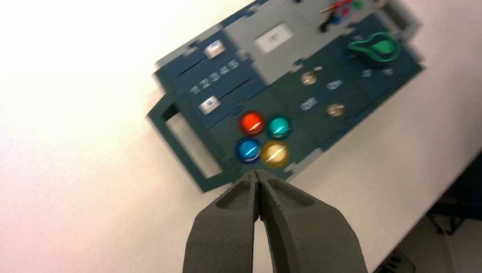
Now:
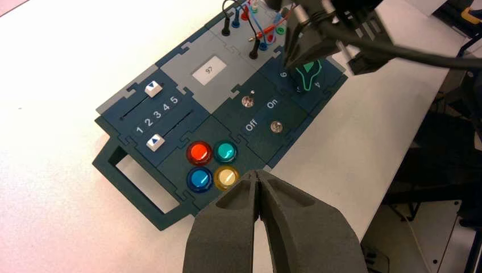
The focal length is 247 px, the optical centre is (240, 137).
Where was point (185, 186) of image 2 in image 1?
[232, 154]
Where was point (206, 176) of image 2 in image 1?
[254, 147]
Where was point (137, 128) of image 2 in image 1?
[193, 87]
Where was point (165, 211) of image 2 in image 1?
[208, 175]
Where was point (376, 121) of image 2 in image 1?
[441, 123]
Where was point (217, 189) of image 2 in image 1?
[263, 164]
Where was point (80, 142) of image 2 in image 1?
[134, 93]
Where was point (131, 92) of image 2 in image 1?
[192, 50]
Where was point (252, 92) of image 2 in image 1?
[316, 69]
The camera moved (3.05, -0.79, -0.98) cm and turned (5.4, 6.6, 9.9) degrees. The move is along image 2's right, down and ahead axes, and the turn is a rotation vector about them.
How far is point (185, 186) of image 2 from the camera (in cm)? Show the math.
Same point in image 1: (232, 154)
Lens distortion: small
Corrected for the turn = (232, 154) rotated by (-5.4, -6.6, -9.9) degrees = (208, 181)
Parallax in x = 208 - 185 = 23 px
Pixels from centre = 208 - 240 = -32 px
Depth = (focal length * move right - pixels from centre * move ahead) / parallax = (247 * 3.05 - (-32) * (-0.98)) / 23 = (753.35 - 31.36) / 23 = 721.99 / 23 = 31.4 cm
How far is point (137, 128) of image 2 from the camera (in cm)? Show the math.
Same point in image 1: (193, 87)
Lens distortion: small
Corrected for the turn = (193, 87) rotated by (-5.4, -6.6, -9.9) degrees = (158, 121)
Parallax in x = 158 - 137 = 21 px
Pixels from centre = 158 - 240 = -82 px
Depth = (focal length * move right - pixels from centre * move ahead) / parallax = (247 * 3.05 - (-82) * (-0.98)) / 21 = (753.35 - 80.36) / 21 = 672.99 / 21 = 32.0 cm
